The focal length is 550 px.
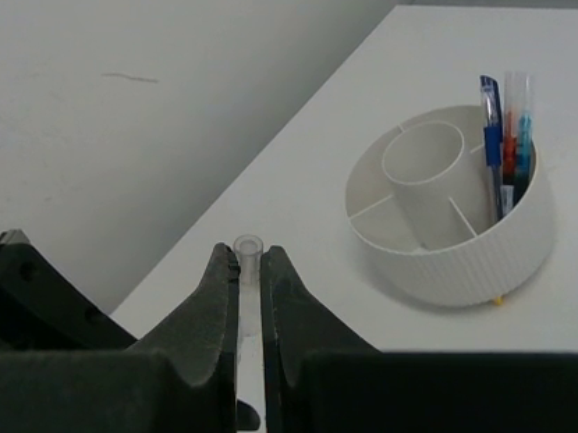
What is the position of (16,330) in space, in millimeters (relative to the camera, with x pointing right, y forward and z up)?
(-104, 206, -44)

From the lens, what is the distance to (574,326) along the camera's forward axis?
0.40 metres

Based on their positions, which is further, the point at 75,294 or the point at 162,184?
the point at 162,184

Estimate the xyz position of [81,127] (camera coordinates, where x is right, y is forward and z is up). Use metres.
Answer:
(-0.256, 0.657, 0.110)

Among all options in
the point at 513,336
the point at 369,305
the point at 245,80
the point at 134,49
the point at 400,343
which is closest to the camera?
the point at 513,336

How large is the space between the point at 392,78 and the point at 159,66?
11.73 inches

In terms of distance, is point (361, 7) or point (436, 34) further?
point (361, 7)

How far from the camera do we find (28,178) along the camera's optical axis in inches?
25.14

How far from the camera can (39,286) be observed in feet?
0.68

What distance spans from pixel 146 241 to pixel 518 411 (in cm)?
75.7

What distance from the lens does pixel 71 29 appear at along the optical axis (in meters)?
0.61

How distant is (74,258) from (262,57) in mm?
380

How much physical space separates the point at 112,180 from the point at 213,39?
23.3 cm

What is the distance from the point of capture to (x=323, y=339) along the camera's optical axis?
0.09 metres

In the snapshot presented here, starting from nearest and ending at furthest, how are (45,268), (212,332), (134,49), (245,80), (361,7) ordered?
(212,332), (45,268), (134,49), (245,80), (361,7)

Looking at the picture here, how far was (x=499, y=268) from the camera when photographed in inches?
15.35

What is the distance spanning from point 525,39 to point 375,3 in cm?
32.4

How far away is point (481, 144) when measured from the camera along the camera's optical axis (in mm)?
428

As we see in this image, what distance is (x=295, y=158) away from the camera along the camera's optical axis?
67.6 cm

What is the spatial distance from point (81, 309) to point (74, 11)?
0.51 metres

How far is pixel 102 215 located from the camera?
710 millimetres

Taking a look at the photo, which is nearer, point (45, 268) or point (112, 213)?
point (45, 268)

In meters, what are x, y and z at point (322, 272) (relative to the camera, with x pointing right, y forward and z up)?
(0.032, 0.539, -0.053)
